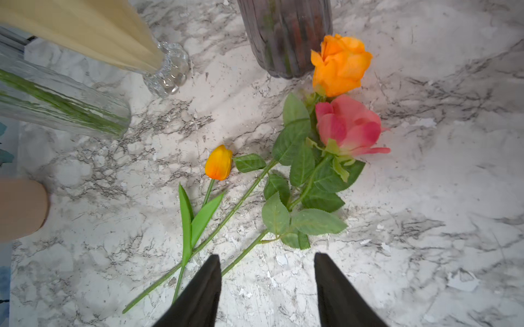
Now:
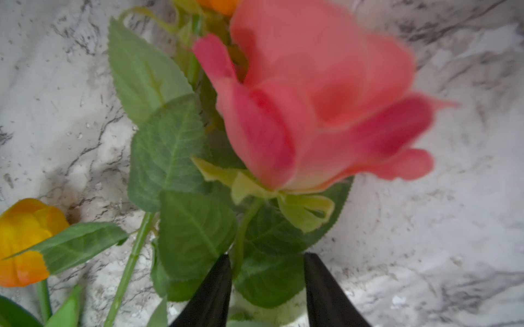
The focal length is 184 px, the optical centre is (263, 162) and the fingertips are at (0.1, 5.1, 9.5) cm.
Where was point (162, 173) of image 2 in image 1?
[290, 142]
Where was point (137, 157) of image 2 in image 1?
[283, 134]
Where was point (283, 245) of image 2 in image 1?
[328, 187]
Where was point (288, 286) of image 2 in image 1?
[328, 207]
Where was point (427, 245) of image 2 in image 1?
[395, 200]
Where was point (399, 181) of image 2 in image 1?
[384, 168]
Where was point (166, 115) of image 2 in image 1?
[298, 122]
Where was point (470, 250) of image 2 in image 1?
[415, 206]
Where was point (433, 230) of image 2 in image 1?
[398, 194]
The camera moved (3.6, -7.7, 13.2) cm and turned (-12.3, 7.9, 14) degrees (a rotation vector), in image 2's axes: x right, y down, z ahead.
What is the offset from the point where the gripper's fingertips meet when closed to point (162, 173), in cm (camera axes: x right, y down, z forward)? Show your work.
Match in image 1: (290, 142)
Lens distortion: small
With the camera's turn undone = (290, 142) rotated by (12.3, -7.9, -14) degrees = (254, 98)
Parallax in x = 254 - 162 = 92 px
Pixels from centre = 254 - 263 = -9 px
Depth = (focal length * move right - pixels from centre * move ahead) / parallax = (184 * 3.6 - (-9) * 13.2) / 92 = (662.4 - (-118.8)) / 92 = 781.2 / 92 = 8.5 cm
Right of the camera = (x - centre x) * depth / focal length = (162 - 263) * 8.5 / 184 = -4.7 cm
Down from the camera = (y - centre y) * depth / focal length = (173 - 162) * 8.5 / 184 = 0.5 cm
From the fingertips = (right, down, depth) - fingertips = (-4.7, 0.5, 8.5) - (0.1, 5.1, 9.5) = (-4.8, -4.6, -1.0) cm
Between the fingers? no
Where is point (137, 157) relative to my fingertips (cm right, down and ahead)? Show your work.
Match in image 1: (283, 134)
Lens distortion: small
With the camera's turn undone = (283, 134) rotated by (12.3, -7.9, -14) degrees = (245, 91)
Parallax in x = 245 - 137 = 108 px
Pixels from centre = 245 - 263 = -18 px
Depth = (focal length * move right - pixels from centre * move ahead) / parallax = (184 * 3.6 - (-18) * 13.2) / 108 = (662.4 - (-237.6)) / 108 = 900 / 108 = 8.3 cm
Right of the camera = (x - centre x) * depth / focal length = (137 - 263) * 8.3 / 184 = -5.7 cm
Down from the camera = (y - centre y) * depth / focal length = (157 - 162) * 8.3 / 184 = -0.2 cm
From the fingertips = (right, down, depth) - fingertips = (-5.7, -0.2, 8.3) - (0.1, 5.1, 9.5) = (-5.8, -5.3, -1.2) cm
Between the fingers? no
